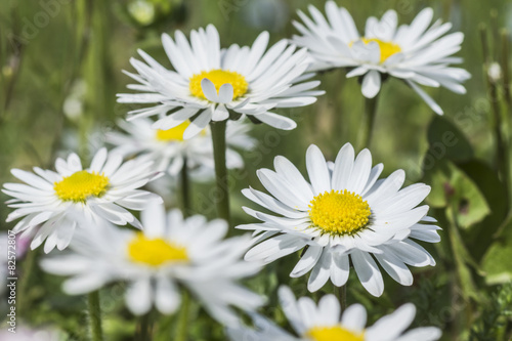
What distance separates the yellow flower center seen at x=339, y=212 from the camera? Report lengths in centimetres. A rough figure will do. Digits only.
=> 13
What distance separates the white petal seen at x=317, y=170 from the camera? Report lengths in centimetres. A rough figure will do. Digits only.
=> 14
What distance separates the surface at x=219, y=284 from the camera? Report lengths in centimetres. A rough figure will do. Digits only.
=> 10
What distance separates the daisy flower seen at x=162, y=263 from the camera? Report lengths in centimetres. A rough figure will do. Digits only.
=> 10
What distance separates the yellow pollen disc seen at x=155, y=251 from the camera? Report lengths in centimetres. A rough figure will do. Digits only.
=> 10
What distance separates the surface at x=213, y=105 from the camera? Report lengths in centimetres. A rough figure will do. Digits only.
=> 14
